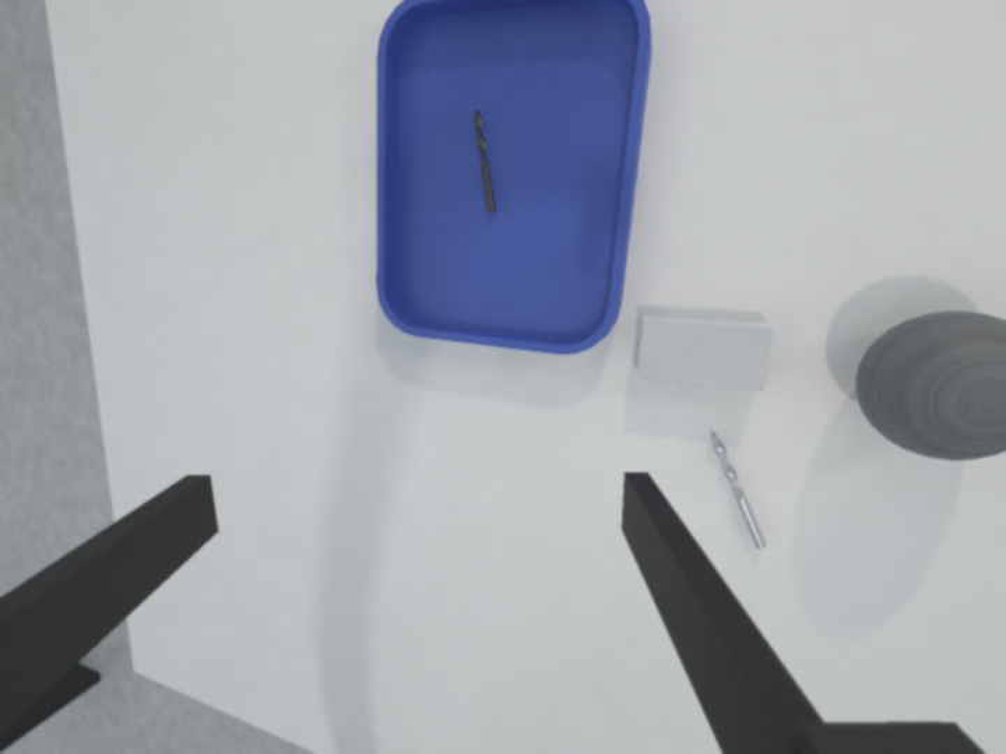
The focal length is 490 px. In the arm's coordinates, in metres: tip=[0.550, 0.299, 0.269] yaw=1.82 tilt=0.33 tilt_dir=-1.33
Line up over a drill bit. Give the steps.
Drill bit: pixel (739, 494)
Spot straight below the gripper: (569, 364)
Gap right in the image ≈ 0.099 m
Gap up in the image ≈ -0.068 m
Image right, in the arm's axes = (cos(yaw), sin(yaw)) = (cos(1.82), sin(1.82)) = (-0.247, 0.969)
Image up, in the arm's axes = (-sin(yaw), cos(yaw)) = (-0.969, -0.247)
Move = gap right × image right + gap up × image up = 0.099 × (-0.247, 0.969) + (-0.068) × (-0.969, -0.247) = (0.041, 0.113) m
Goal = tip + move = (0.550, 0.299) + (0.041, 0.113) = (0.591, 0.412) m
Distance to move = √(0.041² + 0.113²) = 0.120 m
Lined up before moving (within 0.02 m)? 0.120 ≥ 0.02, so no
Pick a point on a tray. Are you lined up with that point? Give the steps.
Tray: pixel (535, 157)
Spot straight below the gripper: (569, 364)
Gap right in the image ≈ -0.021 m
Gap up in the image ≈ 0.117 m
Image right, in the arm's axes = (cos(yaw), sin(yaw)) = (cos(1.82), sin(1.82)) = (-0.247, 0.969)
Image up, in the arm's axes = (-sin(yaw), cos(yaw)) = (-0.969, -0.247)
Move = gap right × image right + gap up × image up = -0.021 × (-0.247, 0.969) + 0.117 × (-0.969, -0.247) = (-0.108, -0.049) m
Goal = tip + move = (0.550, 0.299) + (-0.108, -0.049) = (0.442, 0.250) m
Distance to move = √((-0.108)² + (-0.049)²) = 0.119 m
Lined up (within 0.02 m)? 0.119 ≥ 0.02, so no
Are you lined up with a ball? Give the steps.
Ball: pixel (938, 386)
Spot straight below the gripper: (569, 364)
Gap right in the image ≈ 0.156 m
Gap up in the image ≈ 0.011 m, ignoring height (the point only appears below the landing spot because of the viewpoint)
Image right, in the arm's axes = (cos(yaw), sin(yaw)) = (cos(1.82), sin(1.82)) = (-0.247, 0.969)
Image up, in the arm's axes = (-sin(yaw), cos(yaw)) = (-0.969, -0.247)
Move = gap right × image right + gap up × image up = 0.156 × (-0.247, 0.969) + 0.011 × (-0.969, -0.247) = (-0.049, 0.148) m
Goal = tip + move = (0.550, 0.299) + (-0.049, 0.148) = (0.501, 0.447) m
Distance to move = √((-0.049)² + 0.148²) = 0.156 m
Lined up (within 0.02 m)? 0.156 ≥ 0.02, so no
